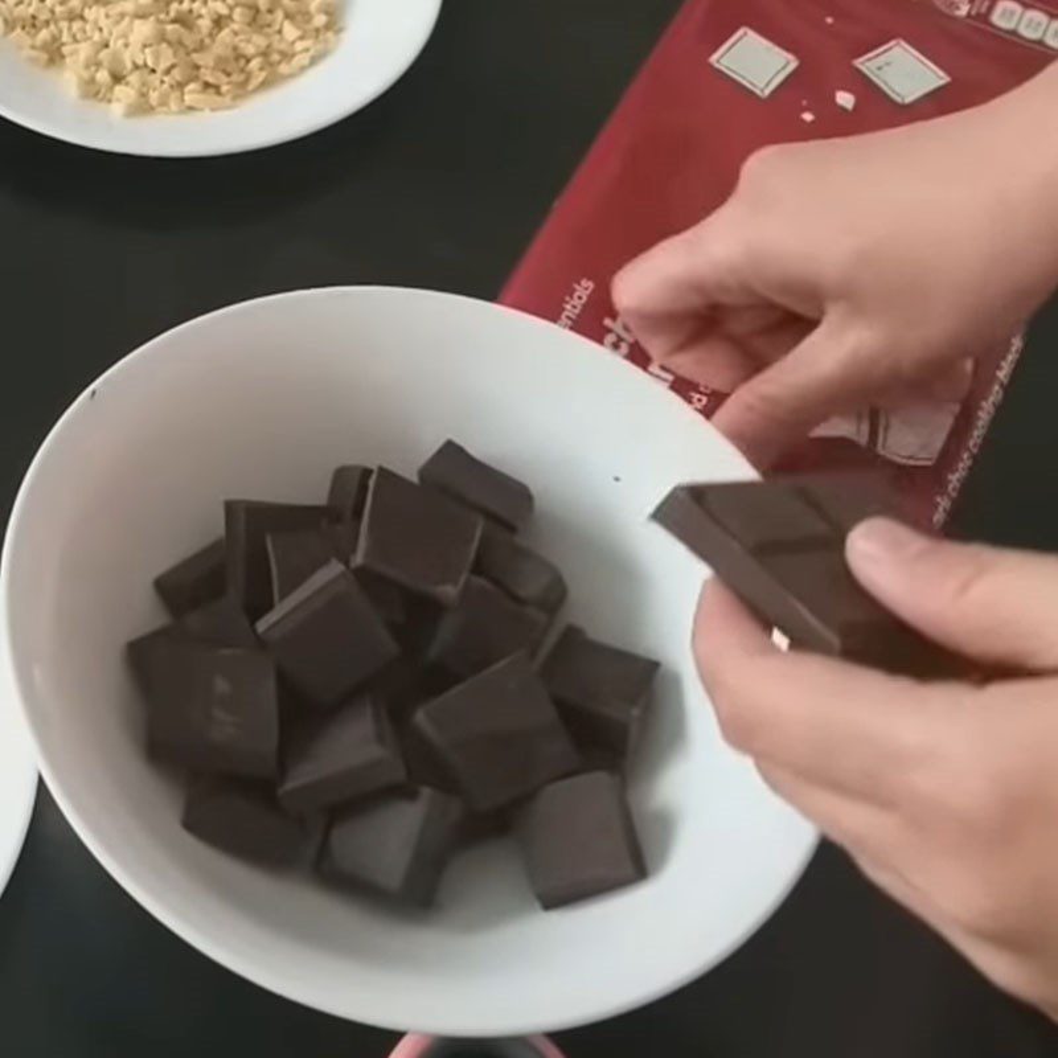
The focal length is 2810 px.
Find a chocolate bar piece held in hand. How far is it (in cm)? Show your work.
Position in the image: (799, 565)
Edge pixels: (680, 486), (952, 676)
Apparent span = sqrt((952 - 680)**2 + (676 - 486)**2) = 332 px
Real span ~ 6.0 cm
Distance from the camera = focal length * real span / apparent span = 2810 * 6.0 / 332 = 50.8 cm
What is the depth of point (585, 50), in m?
0.730
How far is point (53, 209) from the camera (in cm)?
67.1
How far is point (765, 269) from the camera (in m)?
0.605
